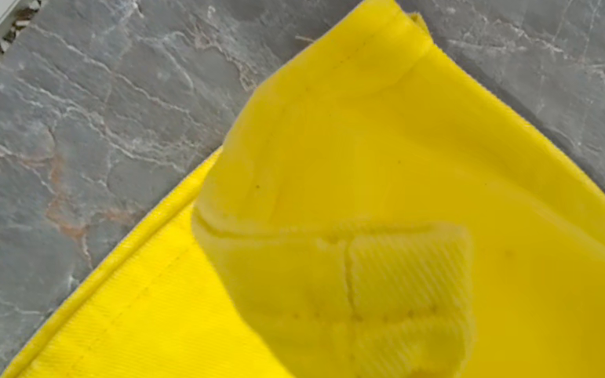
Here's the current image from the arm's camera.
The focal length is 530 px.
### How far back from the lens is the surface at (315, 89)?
Approximately 212 millimeters

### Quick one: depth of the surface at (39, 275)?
Approximately 215 millimeters

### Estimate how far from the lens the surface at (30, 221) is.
Approximately 213 millimeters

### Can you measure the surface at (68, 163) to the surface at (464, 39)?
Approximately 168 millimeters

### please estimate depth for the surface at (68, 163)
Approximately 213 millimeters

